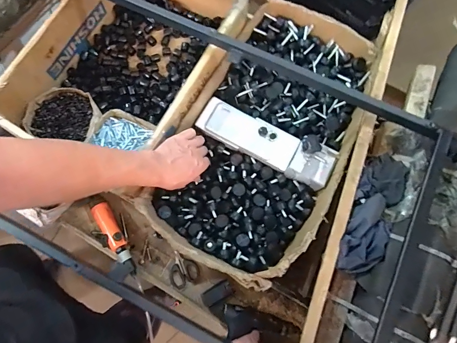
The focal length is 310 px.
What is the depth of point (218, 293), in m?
0.723
